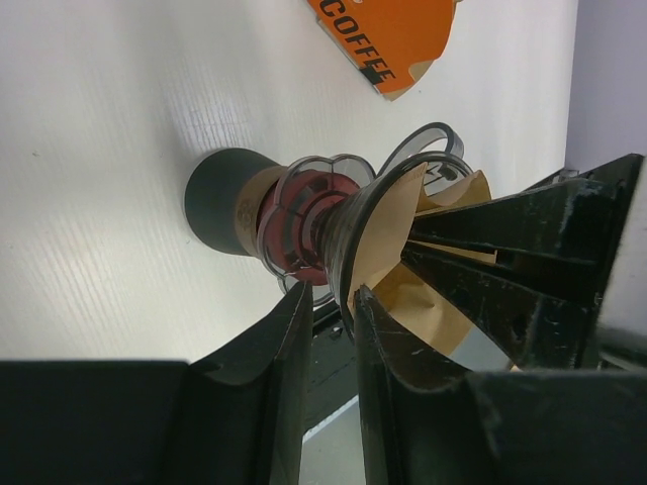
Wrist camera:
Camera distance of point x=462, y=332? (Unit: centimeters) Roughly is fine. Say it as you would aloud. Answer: Twenty-one centimetres
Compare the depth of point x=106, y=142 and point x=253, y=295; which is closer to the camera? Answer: Point x=106, y=142
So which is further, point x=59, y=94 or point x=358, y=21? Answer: Point x=358, y=21
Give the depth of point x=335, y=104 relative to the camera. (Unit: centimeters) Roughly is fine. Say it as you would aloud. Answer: Thirty-nine centimetres
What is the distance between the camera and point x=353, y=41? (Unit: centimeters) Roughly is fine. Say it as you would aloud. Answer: Thirty-six centimetres
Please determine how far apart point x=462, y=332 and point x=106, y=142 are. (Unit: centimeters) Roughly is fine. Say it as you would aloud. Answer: Twenty-six centimetres
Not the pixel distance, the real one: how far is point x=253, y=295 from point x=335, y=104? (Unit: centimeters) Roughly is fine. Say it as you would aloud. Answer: Twenty centimetres
